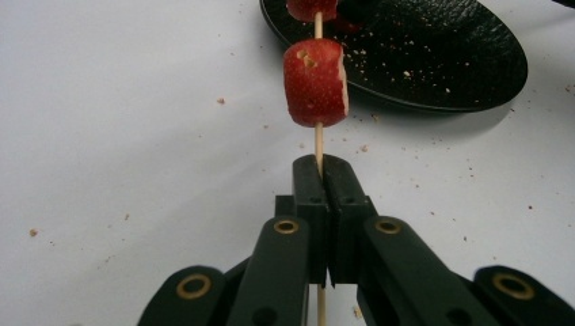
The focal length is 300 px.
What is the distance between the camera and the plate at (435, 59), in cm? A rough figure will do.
The camera is 23 cm from the plate at (435, 59).
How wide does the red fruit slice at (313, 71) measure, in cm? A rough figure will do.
roughly 2 cm
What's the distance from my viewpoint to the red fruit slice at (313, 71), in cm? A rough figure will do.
The depth is 8 cm.
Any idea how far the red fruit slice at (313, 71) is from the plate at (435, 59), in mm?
Straight line: 187 mm.
